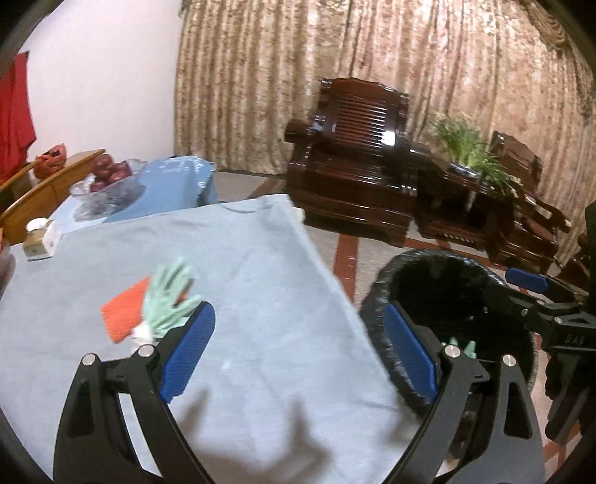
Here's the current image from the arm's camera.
1. Does the spot at 493,233 lie farther from the camera than the spot at 401,339?
Yep.
2. How far is the spot at 330,236 from where the picture was taken? Roughly is fine.
137 centimeters.
3. Looking at this photo, would you say the spot at 277,223 is nearer to the camera than the spot at 327,354?
Nope.
4. How much distance separates the camera from the spot at 453,95? Roughly is fine.
130 centimeters.
5. 220 centimeters — is the spot at 386,77 closer than that to the camera?
Yep.
6. Based on this photo, what's the distance between the spot at 330,236 and the spot at 493,233? Roughly is fine.
131 centimeters.
